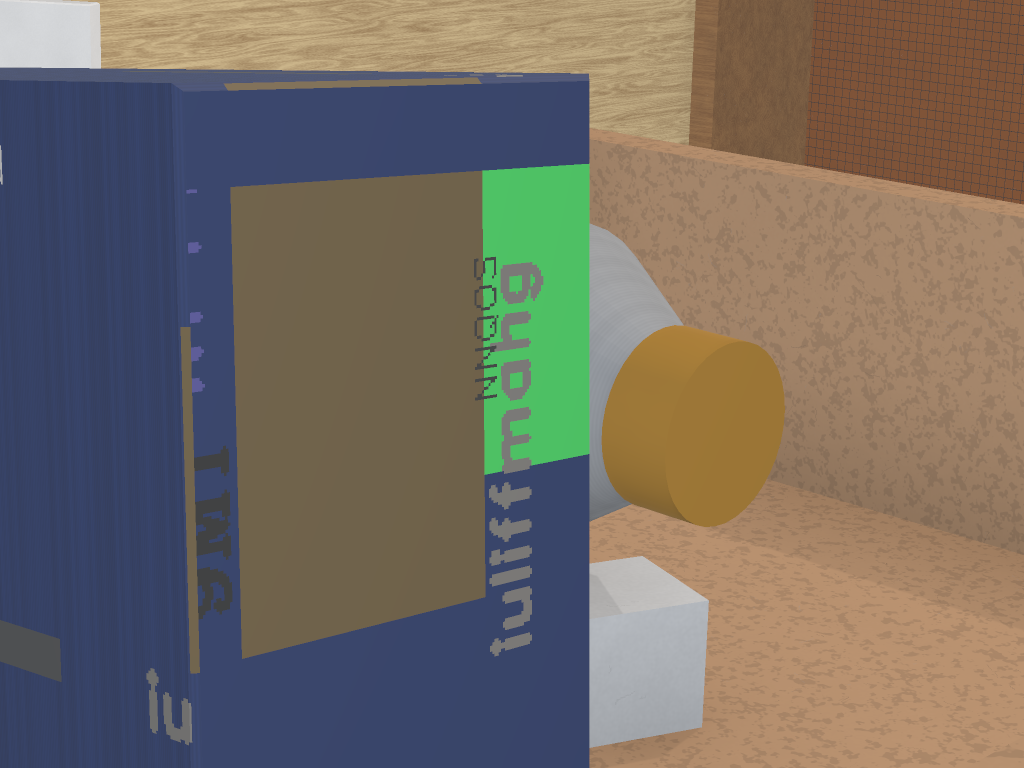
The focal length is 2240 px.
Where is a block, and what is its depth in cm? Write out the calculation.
Position in the image: (643, 652)
Edge pixels: (649, 560), (649, 736)
Apparent size = 736 - 560 = 176 px
True size ≈ 3.2 cm
Depth = focal length × true size / apparent size = 2240 × 3.2 / 176 = 40.7 cm
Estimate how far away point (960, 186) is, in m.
3.91
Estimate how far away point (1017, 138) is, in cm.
381.8
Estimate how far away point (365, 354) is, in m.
0.23
